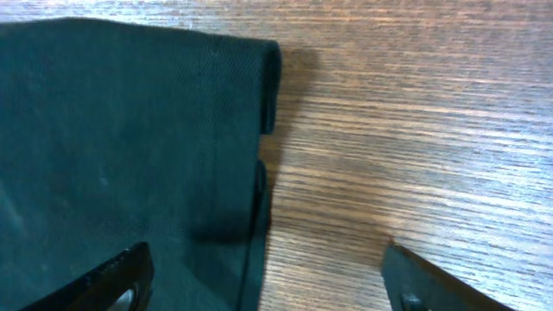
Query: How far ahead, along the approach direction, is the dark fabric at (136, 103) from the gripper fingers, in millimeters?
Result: Close to 24 mm.
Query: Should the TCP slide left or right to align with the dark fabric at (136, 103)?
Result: From what I can see, left.
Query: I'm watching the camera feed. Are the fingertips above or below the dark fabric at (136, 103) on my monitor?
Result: The fingertips appear below the dark fabric at (136, 103) in the camera image.
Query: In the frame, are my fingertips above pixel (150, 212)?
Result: No.
